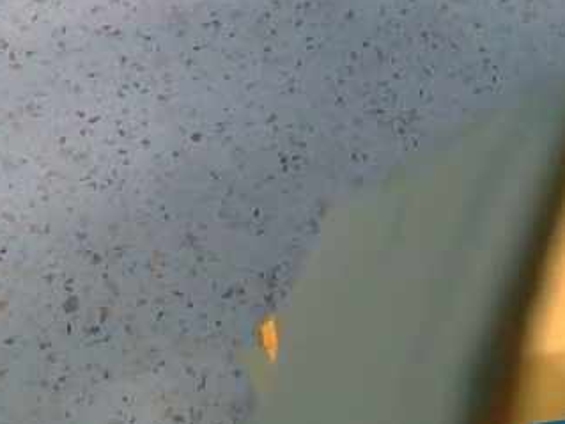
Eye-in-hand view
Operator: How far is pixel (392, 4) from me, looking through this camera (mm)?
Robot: Pixel (392, 4) sits about 245mm away.
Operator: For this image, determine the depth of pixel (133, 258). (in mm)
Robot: That's 198mm.
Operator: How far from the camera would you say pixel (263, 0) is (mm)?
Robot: Its depth is about 241mm.
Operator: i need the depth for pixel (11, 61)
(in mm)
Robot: Approximately 223mm.
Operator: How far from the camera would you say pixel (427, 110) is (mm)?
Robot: About 227mm from the camera.
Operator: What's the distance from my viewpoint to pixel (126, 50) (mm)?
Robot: Approximately 228mm.
